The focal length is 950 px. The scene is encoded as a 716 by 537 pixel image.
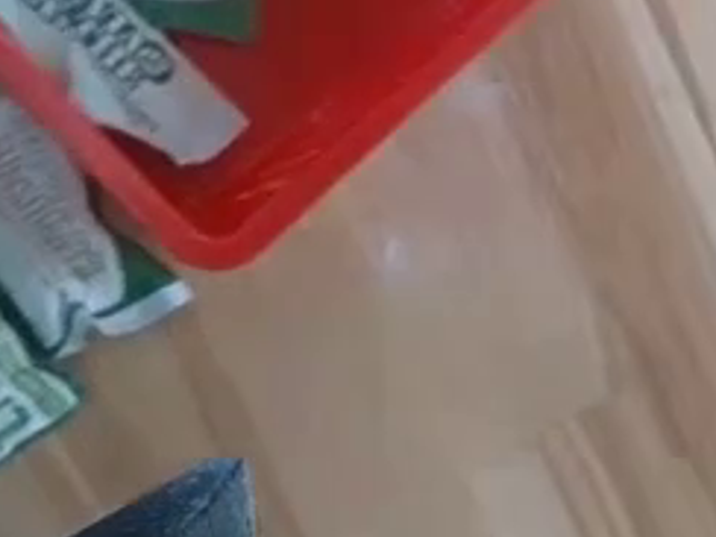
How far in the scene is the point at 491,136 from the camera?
20.9 centimetres

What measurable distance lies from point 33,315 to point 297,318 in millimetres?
50

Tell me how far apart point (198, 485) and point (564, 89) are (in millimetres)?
145

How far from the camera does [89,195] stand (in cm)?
19.0

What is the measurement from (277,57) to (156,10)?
25mm

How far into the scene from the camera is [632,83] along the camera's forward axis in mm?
217

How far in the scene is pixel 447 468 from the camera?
0.649ft

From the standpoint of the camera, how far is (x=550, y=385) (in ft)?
0.67

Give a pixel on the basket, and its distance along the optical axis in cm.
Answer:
[356,22], 20.4 cm

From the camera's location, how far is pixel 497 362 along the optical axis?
0.20 m

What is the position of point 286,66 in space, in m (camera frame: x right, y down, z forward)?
(-0.014, -0.041, 0.201)

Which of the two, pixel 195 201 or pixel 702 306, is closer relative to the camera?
pixel 195 201

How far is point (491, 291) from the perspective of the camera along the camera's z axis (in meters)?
0.20

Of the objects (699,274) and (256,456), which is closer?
(256,456)

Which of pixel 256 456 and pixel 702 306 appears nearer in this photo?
pixel 256 456

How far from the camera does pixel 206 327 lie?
0.19 m

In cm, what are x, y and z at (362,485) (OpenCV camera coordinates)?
(0.1, 4.5, 19.4)
